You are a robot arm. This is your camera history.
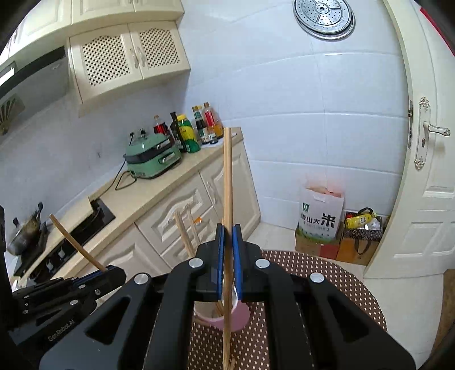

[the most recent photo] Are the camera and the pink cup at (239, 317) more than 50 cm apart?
no
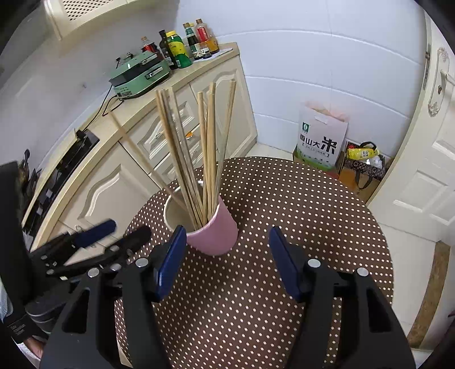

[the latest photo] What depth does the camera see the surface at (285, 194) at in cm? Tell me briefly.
Maybe 30.7 cm.
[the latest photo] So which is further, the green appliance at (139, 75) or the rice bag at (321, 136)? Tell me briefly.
Looks like the rice bag.
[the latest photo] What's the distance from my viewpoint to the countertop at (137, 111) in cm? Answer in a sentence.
Its depth is about 55.6 cm.
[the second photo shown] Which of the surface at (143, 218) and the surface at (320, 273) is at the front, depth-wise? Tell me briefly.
Looks like the surface at (320, 273).
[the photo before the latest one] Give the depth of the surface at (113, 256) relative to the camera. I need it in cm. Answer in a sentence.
The depth is 54.1 cm.
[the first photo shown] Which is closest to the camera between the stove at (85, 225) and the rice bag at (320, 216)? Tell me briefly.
The stove.
